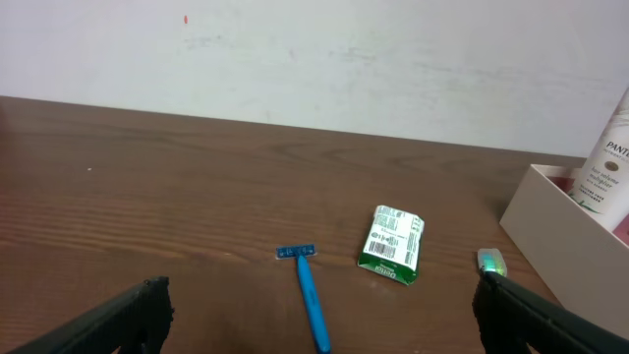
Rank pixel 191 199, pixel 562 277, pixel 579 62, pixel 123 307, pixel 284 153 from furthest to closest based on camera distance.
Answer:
1. pixel 579 62
2. pixel 284 153
3. pixel 191 199
4. pixel 562 277
5. pixel 123 307

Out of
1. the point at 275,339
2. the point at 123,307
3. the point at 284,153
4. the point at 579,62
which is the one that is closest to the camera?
the point at 123,307

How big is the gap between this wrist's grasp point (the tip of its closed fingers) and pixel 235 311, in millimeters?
205

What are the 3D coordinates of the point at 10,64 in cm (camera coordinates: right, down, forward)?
(-54.0, -19.9, 55.6)

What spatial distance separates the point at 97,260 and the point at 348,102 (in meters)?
0.455

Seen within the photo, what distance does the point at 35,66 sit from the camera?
0.559 meters

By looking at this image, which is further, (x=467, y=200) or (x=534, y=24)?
(x=534, y=24)

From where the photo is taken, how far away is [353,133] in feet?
2.059

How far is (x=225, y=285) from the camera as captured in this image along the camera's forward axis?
0.961 ft

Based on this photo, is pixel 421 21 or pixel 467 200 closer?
pixel 467 200

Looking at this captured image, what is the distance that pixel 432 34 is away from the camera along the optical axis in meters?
0.535

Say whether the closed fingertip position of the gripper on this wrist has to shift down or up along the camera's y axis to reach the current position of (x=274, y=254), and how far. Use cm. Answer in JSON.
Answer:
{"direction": "down", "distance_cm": 4.6}

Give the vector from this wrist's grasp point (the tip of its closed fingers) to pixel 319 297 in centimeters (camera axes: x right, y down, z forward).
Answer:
(0.3, 7.6, 19.8)

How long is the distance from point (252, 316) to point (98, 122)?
1.549 ft

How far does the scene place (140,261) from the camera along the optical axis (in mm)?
305

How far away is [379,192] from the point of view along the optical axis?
457 mm

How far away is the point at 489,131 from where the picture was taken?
63.0cm

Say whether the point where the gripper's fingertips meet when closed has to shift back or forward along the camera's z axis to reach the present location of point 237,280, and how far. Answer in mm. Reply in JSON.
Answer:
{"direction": "forward", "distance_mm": 203}

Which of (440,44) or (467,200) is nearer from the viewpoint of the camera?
(467,200)

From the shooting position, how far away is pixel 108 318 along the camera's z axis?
0.070m

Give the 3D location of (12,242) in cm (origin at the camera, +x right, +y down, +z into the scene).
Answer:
(-29.6, 6.2, 30.7)

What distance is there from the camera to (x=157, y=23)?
0.523 meters

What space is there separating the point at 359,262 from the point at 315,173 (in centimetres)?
18.6

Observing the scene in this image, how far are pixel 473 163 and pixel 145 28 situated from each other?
2.005 feet

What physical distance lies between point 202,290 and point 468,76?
551 mm

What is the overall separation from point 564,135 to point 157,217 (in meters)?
0.745

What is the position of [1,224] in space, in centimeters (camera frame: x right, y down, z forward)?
(-32.4, 4.8, 32.5)
